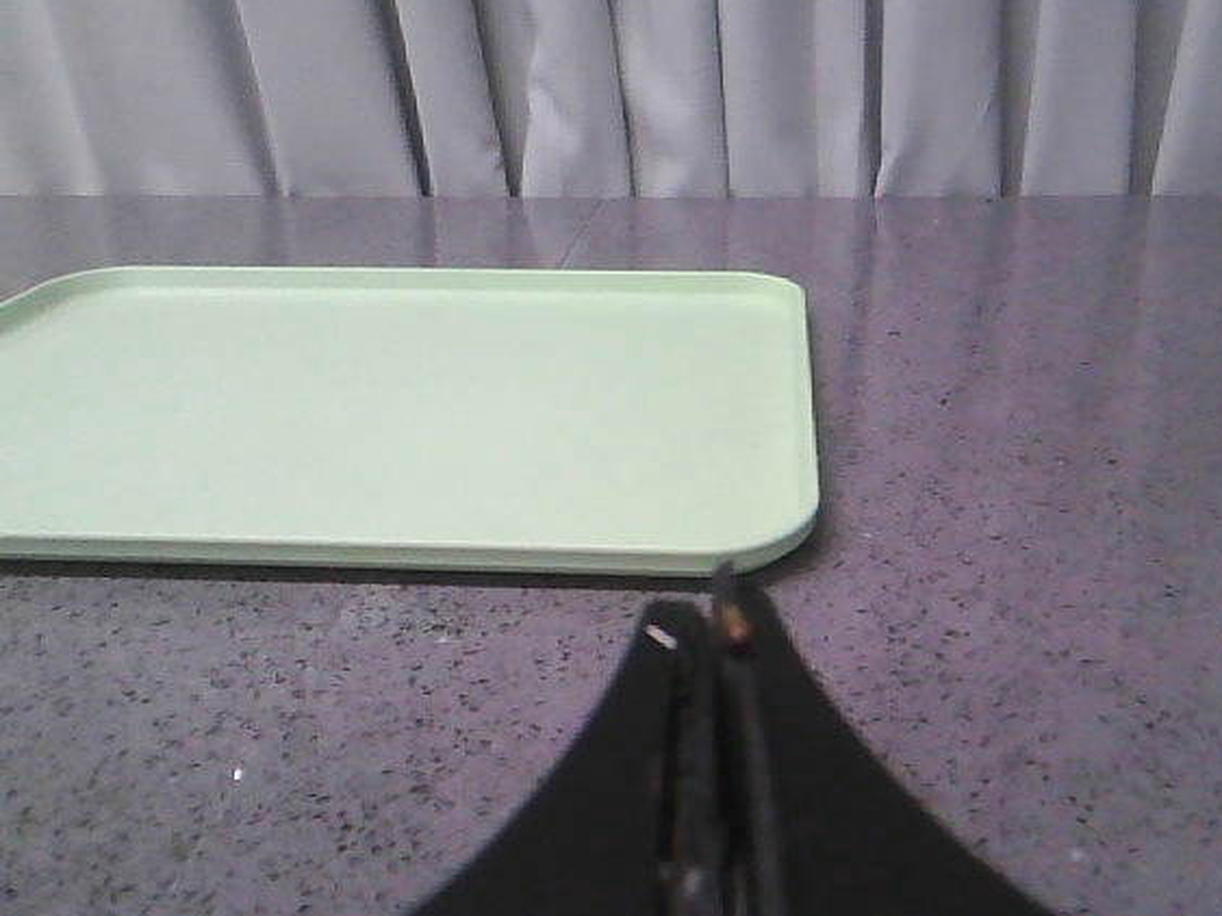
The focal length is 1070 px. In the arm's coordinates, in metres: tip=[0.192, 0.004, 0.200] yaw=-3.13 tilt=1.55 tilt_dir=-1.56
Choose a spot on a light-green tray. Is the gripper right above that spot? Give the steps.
Light-green tray: pixel (415, 413)
Going straight down, the gripper lands: below the picture
Error right in the picture ≈ -0.113 m
Error up in the picture ≈ 0.277 m
Picture right, in the arm's axes = (cos(yaw), sin(yaw)) = (cos(-3.13), sin(-3.13)) = (-1.000, -0.012)
Picture up, in the arm's axes = (-sin(yaw), cos(yaw)) = (0.012, -1.000)
Move = error right * picture right + error up * picture up = -0.113 * (-1.000, -0.012) + 0.277 * (0.012, -1.000) = (0.116, -0.276) m
New position = tip + move = (0.192, 0.004) + (0.116, -0.276) = (0.308, -0.272) m
Length of the move = sqrt(0.116^2 + (-0.276)^2) = 0.299 m
Lined up (within 0.02 m)? 0.299 >= 0.02, so no
